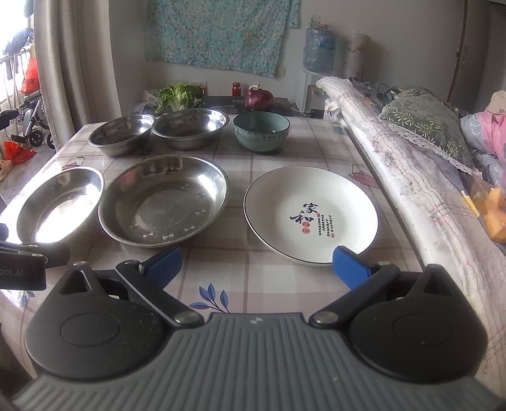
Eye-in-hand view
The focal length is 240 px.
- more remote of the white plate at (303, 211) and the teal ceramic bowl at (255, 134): The teal ceramic bowl.
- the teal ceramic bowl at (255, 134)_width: 10.0 cm.
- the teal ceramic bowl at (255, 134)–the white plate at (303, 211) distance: 16.9 cm.
